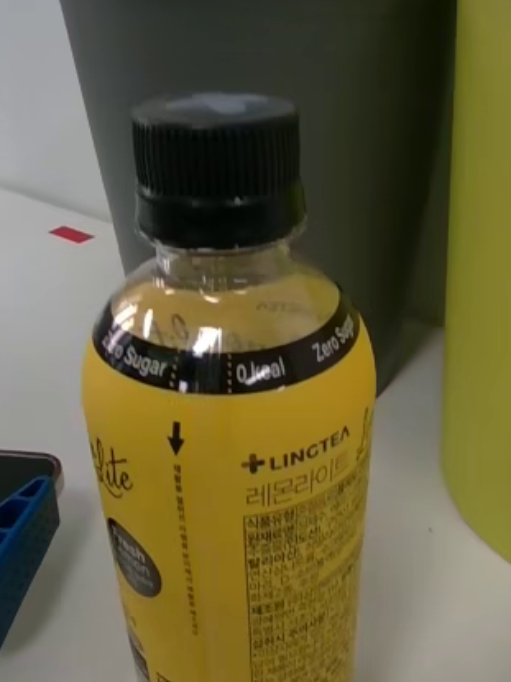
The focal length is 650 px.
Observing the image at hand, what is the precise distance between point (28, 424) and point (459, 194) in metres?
0.263

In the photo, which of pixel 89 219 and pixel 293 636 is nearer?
pixel 293 636

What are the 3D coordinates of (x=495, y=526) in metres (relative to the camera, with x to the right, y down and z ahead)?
(0.102, 0.079, 0.272)

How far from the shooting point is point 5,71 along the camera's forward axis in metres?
0.619

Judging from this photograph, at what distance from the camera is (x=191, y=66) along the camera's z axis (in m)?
0.241

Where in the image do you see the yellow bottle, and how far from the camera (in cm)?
(230,516), 12.2 cm

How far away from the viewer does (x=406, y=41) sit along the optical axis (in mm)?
241

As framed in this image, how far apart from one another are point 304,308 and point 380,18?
0.525ft

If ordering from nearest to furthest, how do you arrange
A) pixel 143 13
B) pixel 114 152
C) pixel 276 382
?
pixel 276 382 → pixel 143 13 → pixel 114 152

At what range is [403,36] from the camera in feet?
0.782

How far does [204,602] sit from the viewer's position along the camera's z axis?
0.136m

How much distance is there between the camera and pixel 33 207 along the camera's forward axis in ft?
2.166

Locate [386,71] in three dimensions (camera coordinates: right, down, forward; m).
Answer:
(0.052, -0.107, 0.246)

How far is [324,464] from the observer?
4.82 inches

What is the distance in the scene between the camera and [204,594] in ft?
0.441

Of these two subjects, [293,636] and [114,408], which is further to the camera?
[293,636]

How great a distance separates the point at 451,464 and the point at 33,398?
24.0 centimetres

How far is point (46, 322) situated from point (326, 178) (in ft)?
0.889
